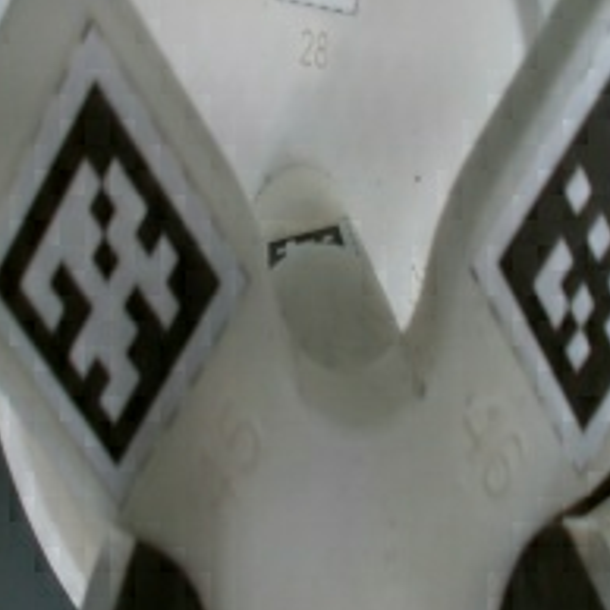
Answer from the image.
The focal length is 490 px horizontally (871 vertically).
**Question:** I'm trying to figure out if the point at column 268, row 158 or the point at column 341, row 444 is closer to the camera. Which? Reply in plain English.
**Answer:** The nearer to the camera, of the point at column 268, row 158 and the point at column 341, row 444, is the point at column 341, row 444.

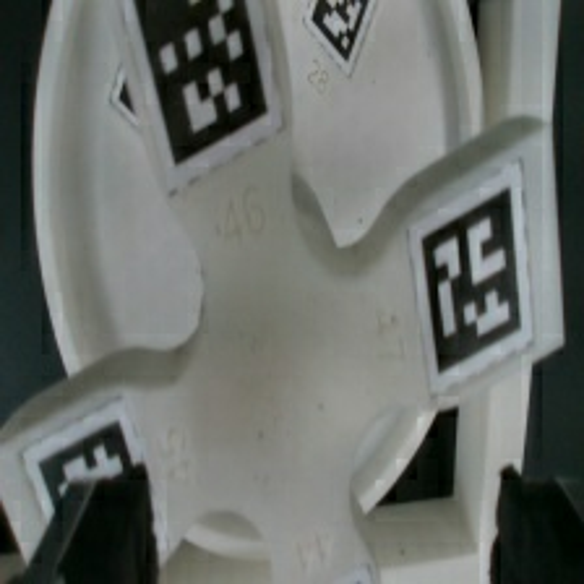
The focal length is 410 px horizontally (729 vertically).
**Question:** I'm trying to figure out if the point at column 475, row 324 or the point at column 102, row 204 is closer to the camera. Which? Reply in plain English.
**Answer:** The nearer to the camera, of the point at column 475, row 324 and the point at column 102, row 204, is the point at column 475, row 324.

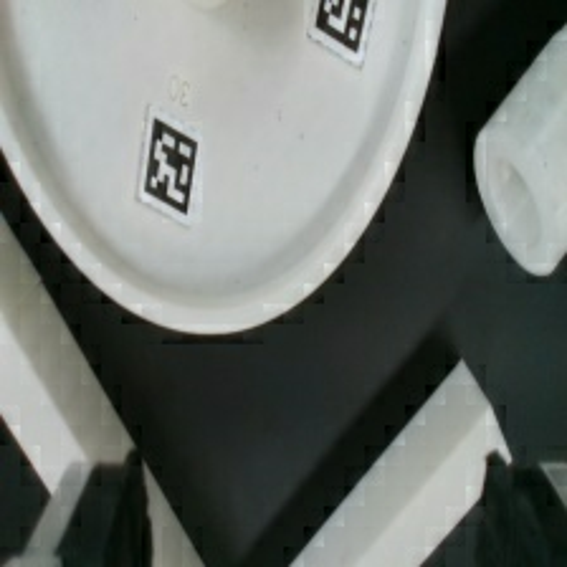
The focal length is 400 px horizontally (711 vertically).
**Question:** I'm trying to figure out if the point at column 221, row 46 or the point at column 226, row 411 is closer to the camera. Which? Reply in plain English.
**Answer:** The nearer to the camera, of the point at column 221, row 46 and the point at column 226, row 411, is the point at column 221, row 46.

